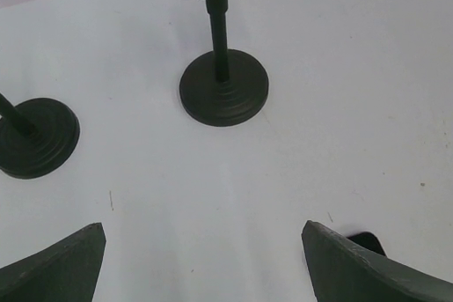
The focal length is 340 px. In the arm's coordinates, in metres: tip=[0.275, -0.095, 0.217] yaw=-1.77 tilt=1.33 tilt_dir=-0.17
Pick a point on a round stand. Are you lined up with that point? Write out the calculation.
Round stand: at (25, 158)
Spot straight below the gripper: (231, 292)
Error right in the picture ≈ -0.239 m
Error up in the picture ≈ 0.157 m
Picture right, in the arm's axes = (cos(yaw), sin(yaw)) = (cos(-1.77), sin(-1.77)) = (-0.198, -0.980)
Picture up, in the arm's axes = (-sin(yaw), cos(yaw)) = (0.980, -0.198)
Move = error right × picture right + error up × picture up = -0.239 × (-0.198, -0.980) + 0.157 × (0.980, -0.198) = (0.201, 0.203) m
New position = tip + move = (0.275, -0.095) + (0.201, 0.203) = (0.476, 0.108) m
Length of the move = √(0.201² + 0.203²) = 0.286 m
Lined up (within 0.02 m)? 0.286 ≥ 0.02, so no
